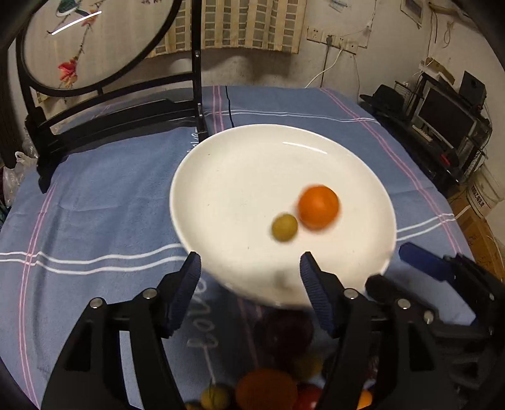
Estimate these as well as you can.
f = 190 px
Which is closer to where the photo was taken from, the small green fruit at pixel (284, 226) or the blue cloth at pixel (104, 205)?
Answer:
The small green fruit is nearer.
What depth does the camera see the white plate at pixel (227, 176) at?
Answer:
The camera is 9.2 inches from the white plate at pixel (227, 176).
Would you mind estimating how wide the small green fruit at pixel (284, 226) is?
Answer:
Around 1.0 inches across.
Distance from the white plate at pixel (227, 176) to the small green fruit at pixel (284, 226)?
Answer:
Estimated: 4.0 inches.
